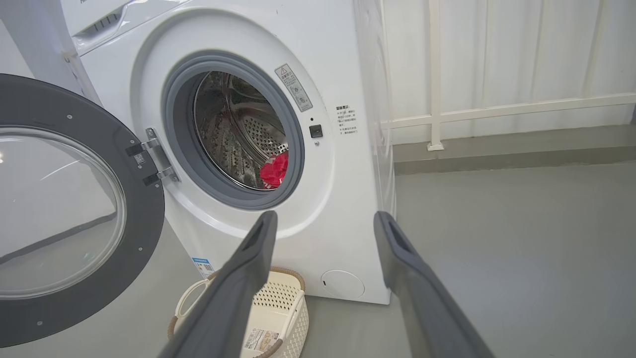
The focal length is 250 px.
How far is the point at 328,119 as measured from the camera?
404mm

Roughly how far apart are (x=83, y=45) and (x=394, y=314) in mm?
851

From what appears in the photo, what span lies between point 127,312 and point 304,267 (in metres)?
0.62

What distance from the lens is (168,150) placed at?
0.55m

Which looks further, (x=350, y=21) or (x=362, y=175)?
(x=362, y=175)

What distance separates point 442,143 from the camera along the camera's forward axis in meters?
1.16

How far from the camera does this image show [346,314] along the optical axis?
22.70 inches

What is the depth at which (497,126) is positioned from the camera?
1101 millimetres

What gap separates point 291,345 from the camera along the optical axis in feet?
1.47

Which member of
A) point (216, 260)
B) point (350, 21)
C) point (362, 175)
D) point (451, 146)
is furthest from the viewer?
point (451, 146)

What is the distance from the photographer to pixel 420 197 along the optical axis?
3.096ft

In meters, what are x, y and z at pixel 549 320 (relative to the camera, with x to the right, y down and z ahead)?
(0.465, 0.287, 0.460)

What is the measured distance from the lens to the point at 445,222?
79.1 centimetres

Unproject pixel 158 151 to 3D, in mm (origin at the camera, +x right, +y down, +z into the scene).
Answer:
(-357, -57, 549)

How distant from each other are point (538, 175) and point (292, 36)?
1.06m

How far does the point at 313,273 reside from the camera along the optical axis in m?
0.57

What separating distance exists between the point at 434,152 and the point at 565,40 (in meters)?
0.60

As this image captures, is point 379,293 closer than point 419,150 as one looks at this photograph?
Yes

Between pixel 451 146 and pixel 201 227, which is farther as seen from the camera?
pixel 451 146

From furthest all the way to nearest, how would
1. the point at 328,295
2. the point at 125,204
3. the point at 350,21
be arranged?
1. the point at 328,295
2. the point at 125,204
3. the point at 350,21

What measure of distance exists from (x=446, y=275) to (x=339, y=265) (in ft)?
0.96

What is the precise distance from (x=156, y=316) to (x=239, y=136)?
1.965ft

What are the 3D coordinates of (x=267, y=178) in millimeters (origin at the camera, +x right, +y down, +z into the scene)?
(-132, 4, 656)
